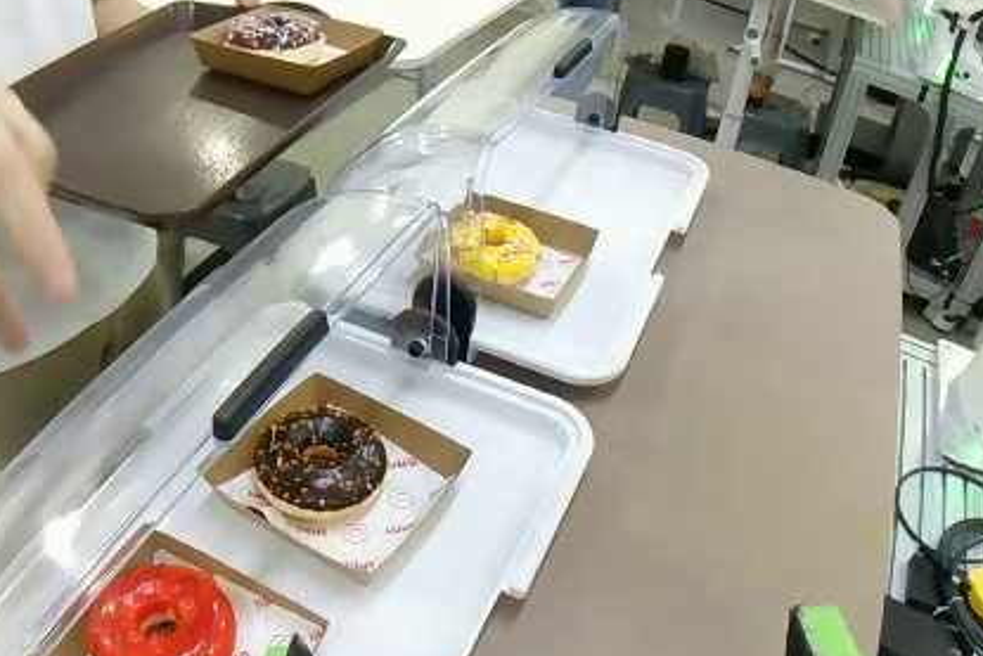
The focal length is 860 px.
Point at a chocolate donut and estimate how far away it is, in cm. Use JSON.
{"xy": [318, 460], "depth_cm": 58.3}
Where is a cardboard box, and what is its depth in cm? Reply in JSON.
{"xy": [365, 543], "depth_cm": 56.0}
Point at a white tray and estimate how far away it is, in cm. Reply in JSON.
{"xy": [401, 633], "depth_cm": 52.0}
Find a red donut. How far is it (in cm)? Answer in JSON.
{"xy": [164, 621], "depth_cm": 47.5}
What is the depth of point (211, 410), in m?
0.397
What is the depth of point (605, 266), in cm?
82.7
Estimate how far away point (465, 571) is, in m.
0.559
